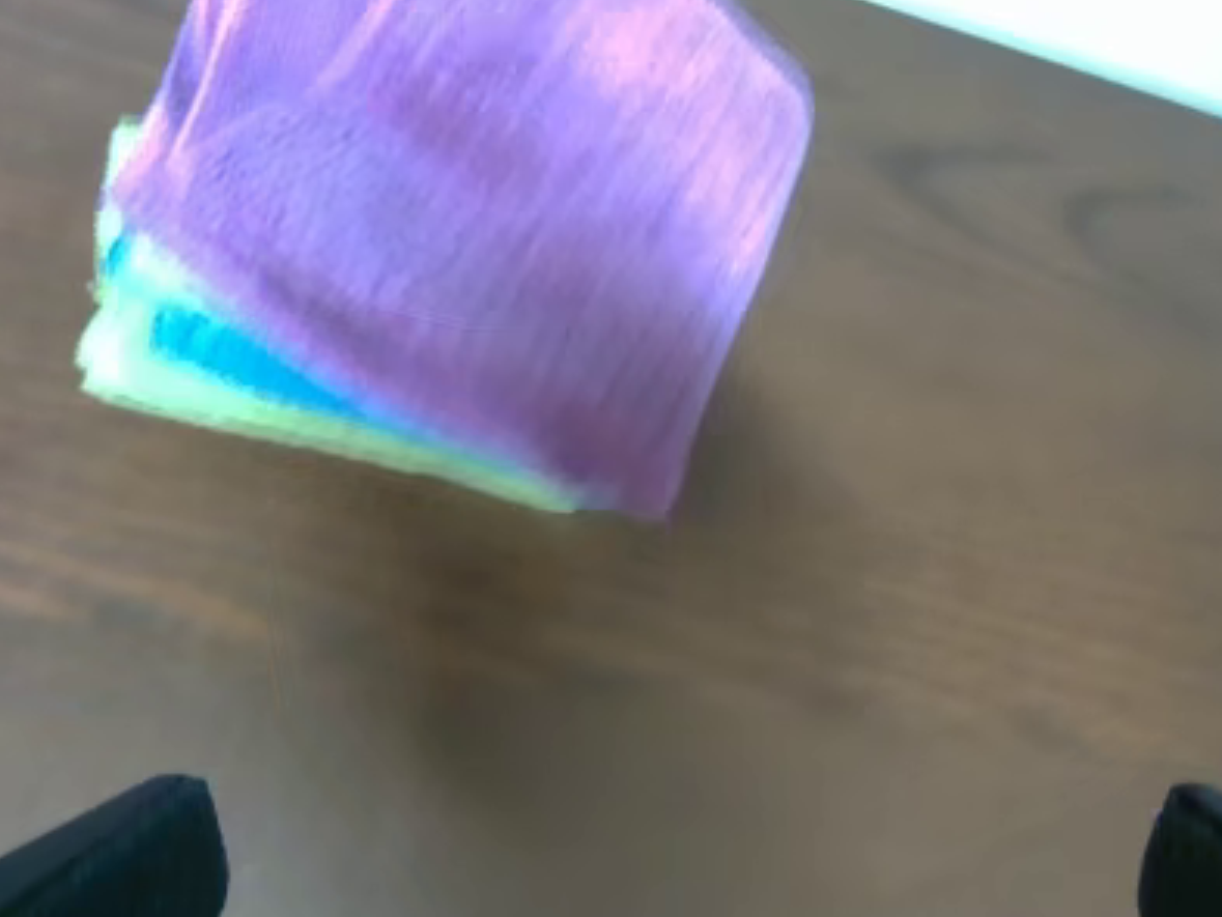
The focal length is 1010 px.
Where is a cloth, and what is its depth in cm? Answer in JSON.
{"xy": [461, 172], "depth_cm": 25.5}
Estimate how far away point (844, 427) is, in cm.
39.0
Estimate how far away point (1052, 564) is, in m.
0.394
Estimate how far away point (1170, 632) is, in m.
0.399
